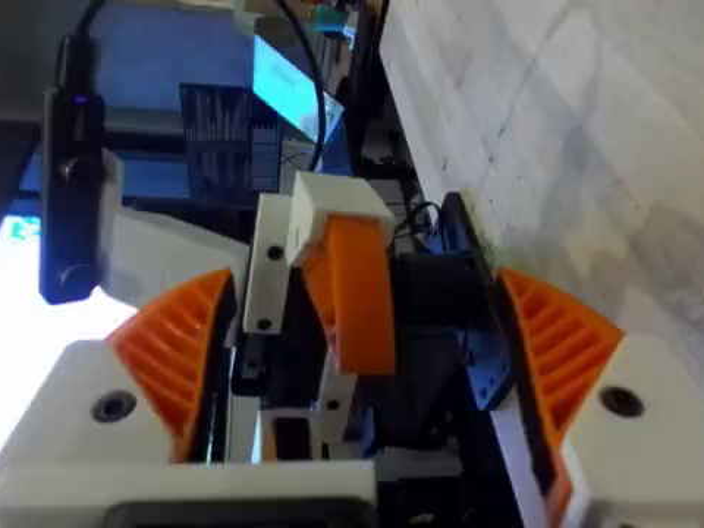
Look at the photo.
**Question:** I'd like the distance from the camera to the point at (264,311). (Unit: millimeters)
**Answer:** ~267 mm.

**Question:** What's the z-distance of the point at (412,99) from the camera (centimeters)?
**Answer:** ~66.8 cm.

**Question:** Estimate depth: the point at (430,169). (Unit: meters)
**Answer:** ~0.598 m.

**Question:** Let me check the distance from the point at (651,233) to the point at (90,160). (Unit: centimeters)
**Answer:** ~30.1 cm.

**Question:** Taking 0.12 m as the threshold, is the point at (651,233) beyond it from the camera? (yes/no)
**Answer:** Yes.

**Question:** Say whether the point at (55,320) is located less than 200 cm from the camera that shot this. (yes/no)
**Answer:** No.

